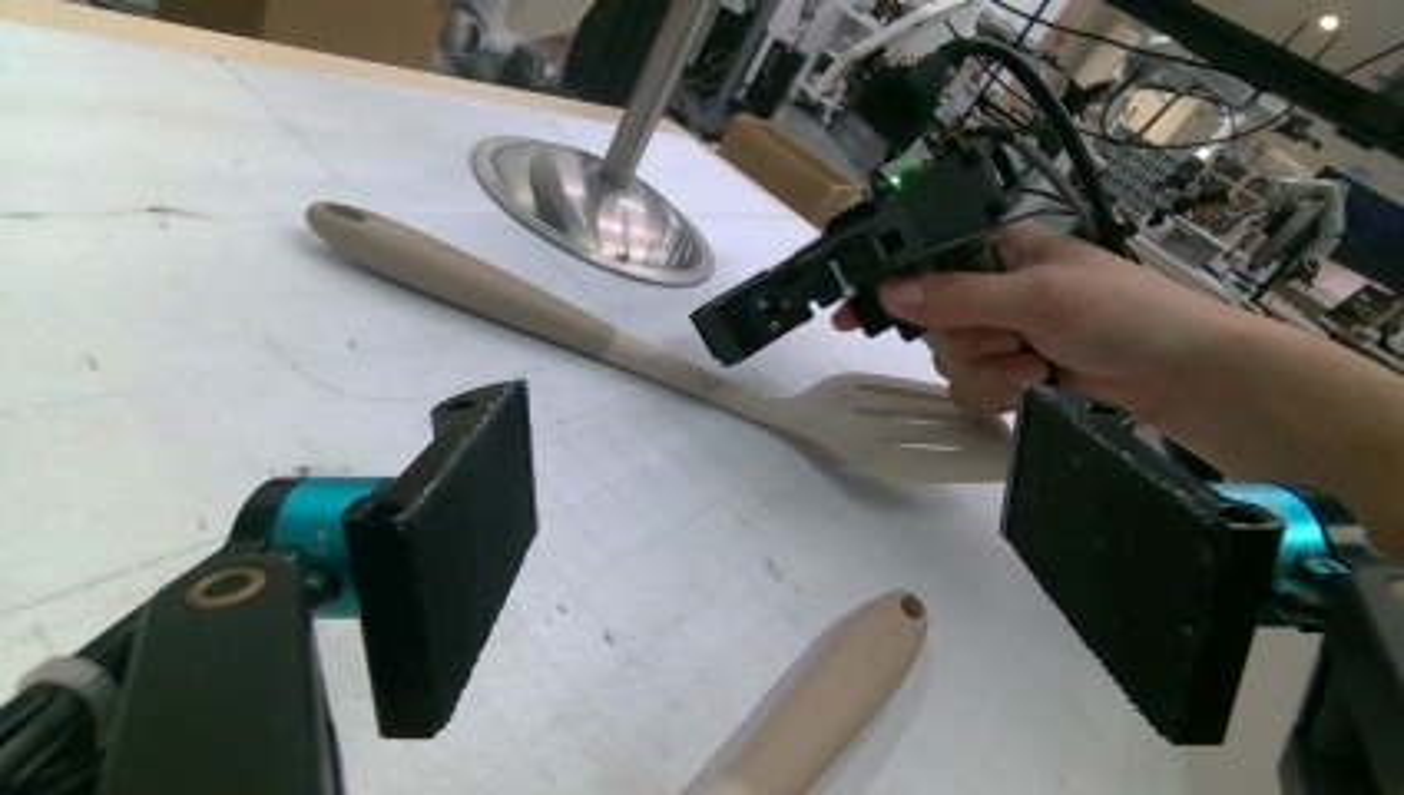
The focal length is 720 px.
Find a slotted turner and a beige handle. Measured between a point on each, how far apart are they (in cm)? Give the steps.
Slotted turner: pixel (889, 425), depth ~ 31.6 cm
Beige handle: pixel (869, 647), depth ~ 21.4 cm
Gap in the image plane ~ 7.0 cm
Depth gap = 31.6 - 21.4 = 10.2 cm
Distance = sqrt(gap in the image plane**2 + depth gap**2) = sqrt(7.0**2 + 10.2**2) = 12.4 cm
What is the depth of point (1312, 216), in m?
3.332
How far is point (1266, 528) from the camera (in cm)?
6.5
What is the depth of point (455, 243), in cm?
30.8
